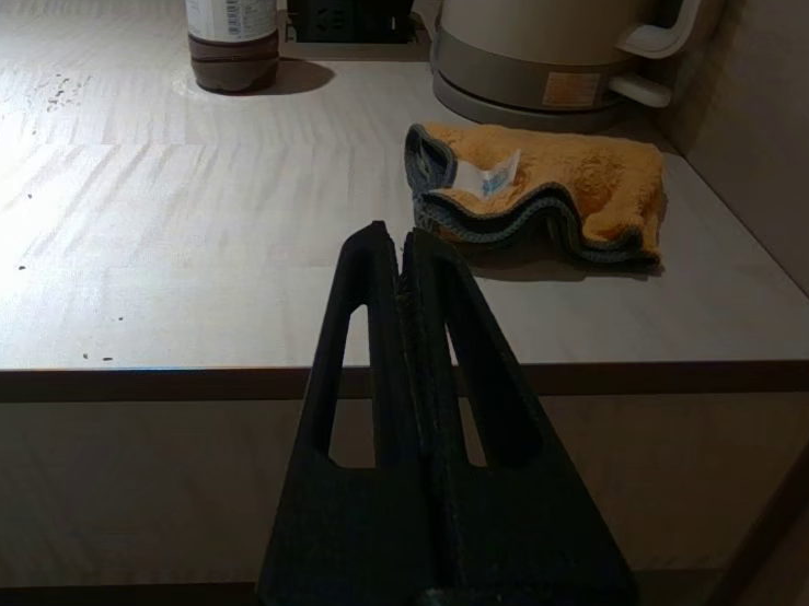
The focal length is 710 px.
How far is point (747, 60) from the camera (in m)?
0.39
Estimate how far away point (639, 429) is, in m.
0.33
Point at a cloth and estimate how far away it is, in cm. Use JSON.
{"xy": [504, 182], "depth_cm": 36.4}
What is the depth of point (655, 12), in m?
0.45
